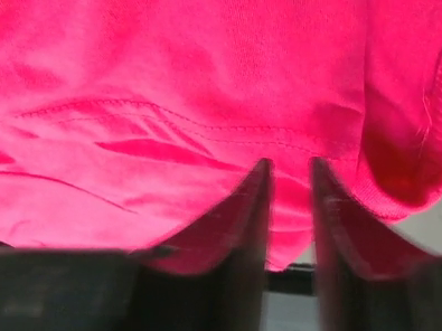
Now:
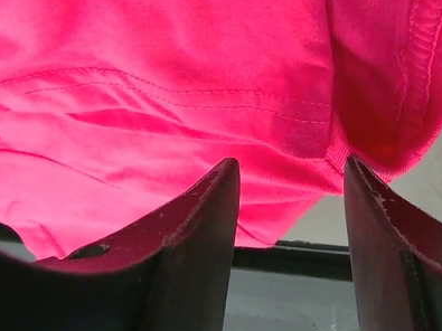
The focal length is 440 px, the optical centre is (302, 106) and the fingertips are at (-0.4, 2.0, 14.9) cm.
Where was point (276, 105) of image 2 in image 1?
[307, 143]
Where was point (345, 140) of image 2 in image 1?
[371, 178]
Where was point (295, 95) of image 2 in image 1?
[327, 135]
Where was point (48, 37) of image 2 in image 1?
[92, 73]
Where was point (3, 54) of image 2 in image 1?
[45, 87]
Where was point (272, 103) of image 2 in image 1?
[303, 141]
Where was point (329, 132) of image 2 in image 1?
[356, 170]
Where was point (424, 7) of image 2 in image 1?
out of view
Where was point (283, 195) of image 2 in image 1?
[301, 224]
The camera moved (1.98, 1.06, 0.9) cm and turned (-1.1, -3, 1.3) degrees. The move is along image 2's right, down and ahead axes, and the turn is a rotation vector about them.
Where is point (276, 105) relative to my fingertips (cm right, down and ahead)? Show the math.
In image 1: (307, 143)
Lens distortion: small
With the camera's turn undone = (307, 143) rotated by (1.1, 3, -1.3) degrees = (331, 134)
Parallax in x = 331 - 276 = 55 px
Pixels from centre = 331 - 302 = 29 px
Depth = (focal length × move right - pixels from centre × move ahead) / parallax = (440 × 1.98 - 29 × 0.9) / 55 = (871.2 - 26.1) / 55 = 845.1 / 55 = 15.4 cm
Right of the camera = (x - centre x) × depth / focal length = (276 - 302) × 15.4 / 440 = -0.9 cm
Down from the camera = (y - centre y) × depth / focal length = (105 - 106) × 15.4 / 440 = 0.0 cm
Offset = (right, down, depth) - fingertips = (-0.9, 0.0, 15.4) - (-0.4, 2.0, 14.9) = (-0.5, -2.0, 0.5) cm
Between the fingers? no
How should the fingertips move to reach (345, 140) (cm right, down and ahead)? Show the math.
In image 1: (371, 178)
Lens distortion: small
With the camera's turn undone = (371, 178) rotated by (1.1, 3, -1.3) degrees = (396, 168)
Parallax in x = 396 - 345 = 51 px
Pixels from centre = 396 - 302 = 94 px
Depth = (focal length × move right - pixels from centre × move ahead) / parallax = (440 × 1.98 - 94 × 0.9) / 51 = (871.2 - 84.6) / 51 = 786.6 / 51 = 15.4 cm
Right of the camera = (x - centre x) × depth / focal length = (345 - 302) × 15.4 / 440 = 1.5 cm
Down from the camera = (y - centre y) × depth / focal length = (140 - 106) × 15.4 / 440 = 1.2 cm
Offset = (right, down, depth) - fingertips = (1.5, 1.2, 15.4) - (-0.4, 2.0, 14.9) = (1.9, -0.8, 0.5) cm
Between the fingers? maybe
